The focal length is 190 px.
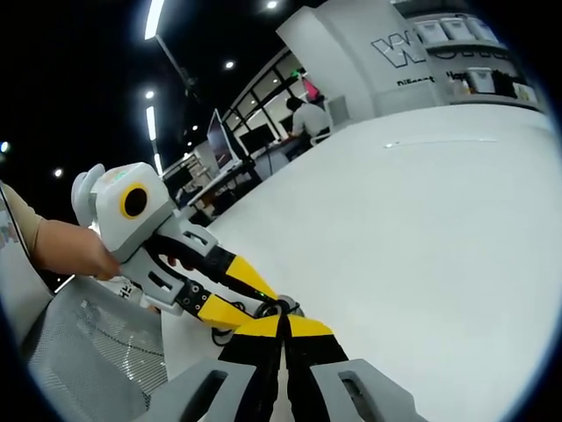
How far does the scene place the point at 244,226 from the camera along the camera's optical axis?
39.5cm

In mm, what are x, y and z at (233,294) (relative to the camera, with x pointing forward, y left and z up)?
(215, 63, -88)

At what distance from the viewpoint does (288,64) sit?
2386mm

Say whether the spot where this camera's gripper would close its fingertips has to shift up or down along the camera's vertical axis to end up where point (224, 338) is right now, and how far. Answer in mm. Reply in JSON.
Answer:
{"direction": "down", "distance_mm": 55}

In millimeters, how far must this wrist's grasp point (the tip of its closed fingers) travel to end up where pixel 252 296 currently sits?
36

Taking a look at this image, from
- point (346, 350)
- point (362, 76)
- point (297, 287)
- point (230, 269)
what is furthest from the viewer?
point (362, 76)

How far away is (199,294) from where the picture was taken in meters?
0.12

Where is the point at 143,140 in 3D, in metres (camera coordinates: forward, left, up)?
(2.462, 2.600, 1.559)

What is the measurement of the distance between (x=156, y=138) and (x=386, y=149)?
370.8cm

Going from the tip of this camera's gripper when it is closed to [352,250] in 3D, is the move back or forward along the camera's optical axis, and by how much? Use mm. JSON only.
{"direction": "forward", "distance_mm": 50}

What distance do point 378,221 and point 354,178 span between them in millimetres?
150

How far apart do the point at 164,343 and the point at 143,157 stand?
4.21 metres

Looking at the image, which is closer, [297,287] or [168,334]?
[297,287]

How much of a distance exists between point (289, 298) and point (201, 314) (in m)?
0.07

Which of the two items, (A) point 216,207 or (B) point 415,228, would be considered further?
(A) point 216,207

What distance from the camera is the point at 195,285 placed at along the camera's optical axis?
0.12 m

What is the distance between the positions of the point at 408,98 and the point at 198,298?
4.101ft

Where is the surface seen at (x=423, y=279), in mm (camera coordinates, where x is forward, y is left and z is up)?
(105, -105, -41)

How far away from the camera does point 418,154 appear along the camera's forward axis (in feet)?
0.85

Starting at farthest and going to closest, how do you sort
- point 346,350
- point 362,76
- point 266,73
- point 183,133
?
point 266,73 > point 362,76 > point 183,133 > point 346,350

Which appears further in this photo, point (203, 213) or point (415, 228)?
point (203, 213)

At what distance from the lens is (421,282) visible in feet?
0.34

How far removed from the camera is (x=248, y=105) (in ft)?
11.18

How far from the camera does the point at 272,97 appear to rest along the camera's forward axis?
3.01m

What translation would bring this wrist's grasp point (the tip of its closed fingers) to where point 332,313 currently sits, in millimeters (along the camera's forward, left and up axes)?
(4, -34, -8)

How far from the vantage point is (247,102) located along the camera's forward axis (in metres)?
3.37

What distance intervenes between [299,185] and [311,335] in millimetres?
384
